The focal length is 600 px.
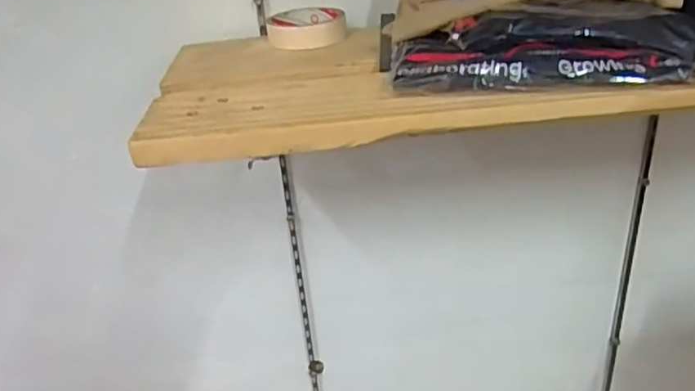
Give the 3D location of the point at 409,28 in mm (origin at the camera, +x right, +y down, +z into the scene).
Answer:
(56, -152, 550)

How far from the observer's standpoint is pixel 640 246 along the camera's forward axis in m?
0.925

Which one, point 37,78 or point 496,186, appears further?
point 496,186

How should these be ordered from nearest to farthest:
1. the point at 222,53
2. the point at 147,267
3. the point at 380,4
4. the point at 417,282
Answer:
the point at 222,53 < the point at 380,4 < the point at 147,267 < the point at 417,282

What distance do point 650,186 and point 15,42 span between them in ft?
2.824

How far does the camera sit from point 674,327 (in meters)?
1.006

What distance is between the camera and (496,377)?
1110mm

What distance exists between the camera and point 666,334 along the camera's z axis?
100.6 cm

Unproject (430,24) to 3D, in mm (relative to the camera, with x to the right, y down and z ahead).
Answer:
(74, -152, 540)

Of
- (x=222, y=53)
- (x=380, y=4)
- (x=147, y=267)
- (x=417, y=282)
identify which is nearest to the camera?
(x=222, y=53)

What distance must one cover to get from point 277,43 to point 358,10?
0.454 ft

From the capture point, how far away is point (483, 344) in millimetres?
1087

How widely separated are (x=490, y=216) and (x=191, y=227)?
46.9cm

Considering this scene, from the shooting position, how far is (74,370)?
3.402 feet

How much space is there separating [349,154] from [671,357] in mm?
650

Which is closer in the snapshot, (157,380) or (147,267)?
(147,267)

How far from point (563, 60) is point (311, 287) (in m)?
0.585

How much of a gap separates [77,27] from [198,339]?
530mm

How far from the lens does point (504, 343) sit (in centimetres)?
108.5

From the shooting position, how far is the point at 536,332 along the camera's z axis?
105.8 cm

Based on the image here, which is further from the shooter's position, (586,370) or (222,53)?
(586,370)

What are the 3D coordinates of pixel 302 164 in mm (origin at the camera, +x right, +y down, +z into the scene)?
(-62, -43, 827)

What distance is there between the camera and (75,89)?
0.738 metres
